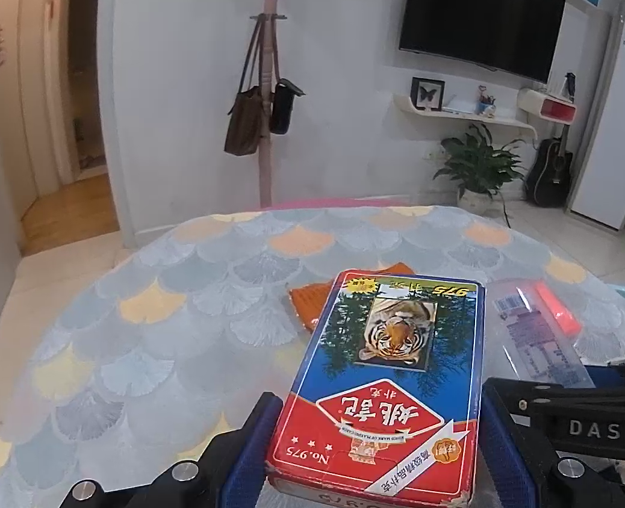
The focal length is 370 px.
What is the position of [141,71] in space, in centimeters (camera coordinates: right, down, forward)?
(-76.1, -79.0, 133.4)

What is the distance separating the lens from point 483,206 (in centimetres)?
196.3

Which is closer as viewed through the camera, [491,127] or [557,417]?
[557,417]

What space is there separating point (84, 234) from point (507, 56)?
8.467 ft

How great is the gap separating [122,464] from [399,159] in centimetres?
196.3

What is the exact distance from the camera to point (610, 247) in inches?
74.34

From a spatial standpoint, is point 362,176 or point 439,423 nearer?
point 439,423

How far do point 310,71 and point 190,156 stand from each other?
2.163ft

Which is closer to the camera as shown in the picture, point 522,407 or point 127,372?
point 522,407

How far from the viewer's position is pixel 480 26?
5.019 feet

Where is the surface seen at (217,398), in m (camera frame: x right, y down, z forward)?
(-0.062, 0.087, 0.214)

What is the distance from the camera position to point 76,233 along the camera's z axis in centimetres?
190.4

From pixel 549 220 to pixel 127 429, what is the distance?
257.8 centimetres

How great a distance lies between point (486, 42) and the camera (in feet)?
5.227

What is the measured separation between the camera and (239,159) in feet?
5.547

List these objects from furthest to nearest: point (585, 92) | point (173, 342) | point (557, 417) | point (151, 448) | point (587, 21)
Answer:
point (585, 92), point (587, 21), point (173, 342), point (151, 448), point (557, 417)

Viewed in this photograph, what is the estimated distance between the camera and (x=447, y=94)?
1.796m

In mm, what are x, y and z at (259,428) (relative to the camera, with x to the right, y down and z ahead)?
(-16, 46, 91)

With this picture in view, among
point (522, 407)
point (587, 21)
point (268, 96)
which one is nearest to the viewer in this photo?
point (522, 407)

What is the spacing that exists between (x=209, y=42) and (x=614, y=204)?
2.709 m

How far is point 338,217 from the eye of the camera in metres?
0.387

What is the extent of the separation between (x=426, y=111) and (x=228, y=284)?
173.2cm

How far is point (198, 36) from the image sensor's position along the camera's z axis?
1328 millimetres
